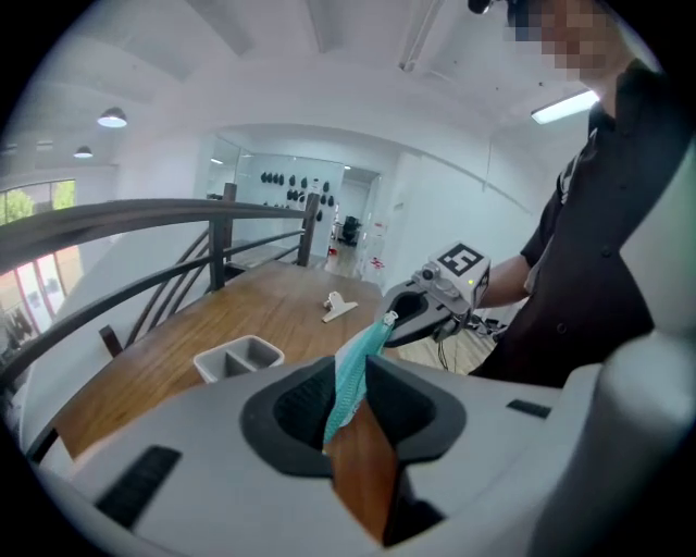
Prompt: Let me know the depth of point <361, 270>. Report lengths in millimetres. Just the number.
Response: 3431

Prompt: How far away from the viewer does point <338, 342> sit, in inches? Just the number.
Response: 16.2

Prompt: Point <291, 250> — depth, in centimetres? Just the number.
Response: 163.8

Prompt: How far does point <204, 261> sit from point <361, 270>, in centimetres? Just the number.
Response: 301.4

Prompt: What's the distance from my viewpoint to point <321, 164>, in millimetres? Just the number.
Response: 3460

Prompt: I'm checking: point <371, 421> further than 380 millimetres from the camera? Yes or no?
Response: No

